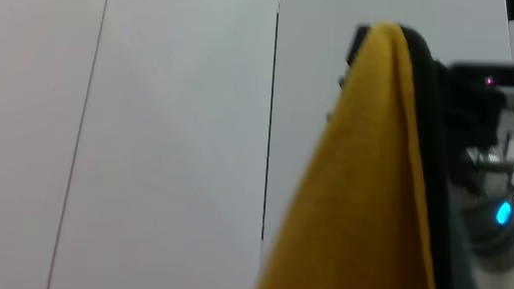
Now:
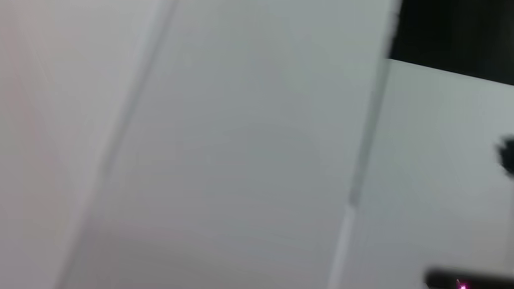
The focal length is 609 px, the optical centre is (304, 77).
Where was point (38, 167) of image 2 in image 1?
[224, 211]
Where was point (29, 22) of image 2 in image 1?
[175, 75]
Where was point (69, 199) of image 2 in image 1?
[262, 238]
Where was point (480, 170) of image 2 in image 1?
out of view
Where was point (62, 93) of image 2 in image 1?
[224, 136]
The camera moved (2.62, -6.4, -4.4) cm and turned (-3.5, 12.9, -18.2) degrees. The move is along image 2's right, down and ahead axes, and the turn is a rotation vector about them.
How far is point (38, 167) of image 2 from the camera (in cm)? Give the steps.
In image 1: (224, 211)
Lens distortion: small
Without the rotation = (224, 211) rotated by (3.5, -12.9, 18.2) degrees = (47, 125)
Disparity in y = 125 - 167 = -42 px
Pixels from centre = 125 - 77 = 48 px
Depth = (focal length * move down - pixels from centre * move ahead) / disparity = (609 * (-6.4) - 48 * (-4.4)) / (-42) = (-3897.6 - (-211.2)) / (-42) = -3686.4 / (-42) = 87.8 cm
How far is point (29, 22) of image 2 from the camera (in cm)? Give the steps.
In image 1: (175, 75)
Lens distortion: small
Without the rotation = (175, 75) rotated by (3.5, -12.9, 18.2) degrees = (37, -30)
Disparity in y = -30 - 22 = -52 px
Pixels from centre = -30 - 77 = -107 px
Depth = (focal length * move down - pixels from centre * move ahead) / disparity = (609 * (-6.4) - (-107) * (-4.4)) / (-52) = (-3897.6 - 470.8) / (-52) = -4368.4 / (-52) = 84.0 cm
